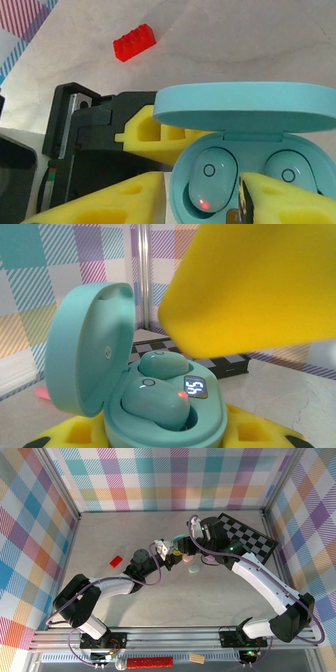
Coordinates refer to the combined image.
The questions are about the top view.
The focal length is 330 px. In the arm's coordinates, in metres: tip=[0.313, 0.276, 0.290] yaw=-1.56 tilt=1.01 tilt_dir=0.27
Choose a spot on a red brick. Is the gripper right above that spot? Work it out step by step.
Red brick: pixel (135, 42)
Going straight down, the gripper lands at: (219, 195)
Offset right in the picture ≈ -0.211 m
Offset up in the picture ≈ 0.254 m
Picture right, in the arm's axes = (cos(yaw), sin(yaw)) = (cos(-1.56), sin(-1.56)) = (0.011, -1.000)
Picture up, in the arm's axes = (-sin(yaw), cos(yaw)) = (1.000, 0.011)
Move = offset right × picture right + offset up × picture up = -0.211 × (0.011, -1.000) + 0.254 × (1.000, 0.011) = (0.252, 0.214) m
Target = tip + move = (0.313, 0.276) + (0.252, 0.214) = (0.565, 0.490) m
Length of the move = √(0.252² + 0.214²) = 0.331 m
Lined up (within 0.02 m)? 0.331 ≥ 0.02, so no
